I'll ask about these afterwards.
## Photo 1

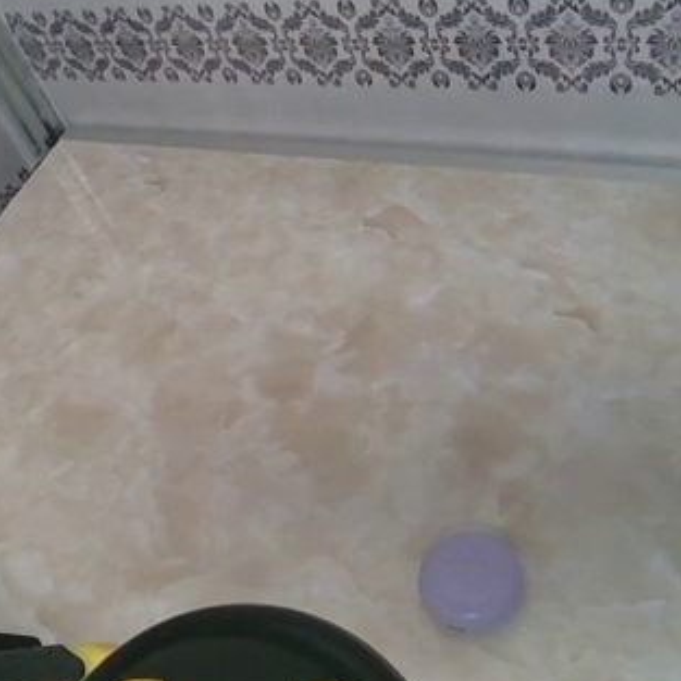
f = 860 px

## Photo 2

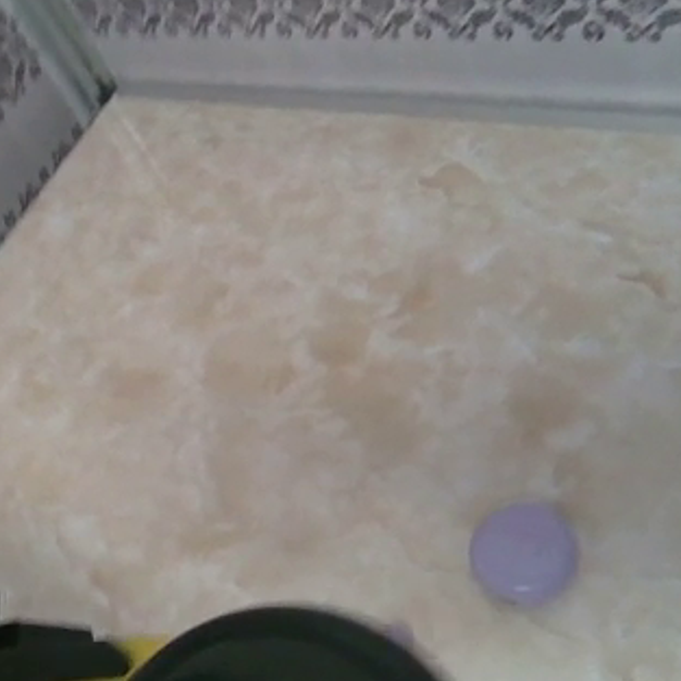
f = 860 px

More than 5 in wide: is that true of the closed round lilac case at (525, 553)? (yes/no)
no
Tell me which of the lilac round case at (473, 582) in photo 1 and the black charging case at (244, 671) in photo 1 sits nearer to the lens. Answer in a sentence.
Comparing how far the lilac round case at (473, 582) in photo 1 and the black charging case at (244, 671) in photo 1 are from the camera, the nearer is the black charging case.
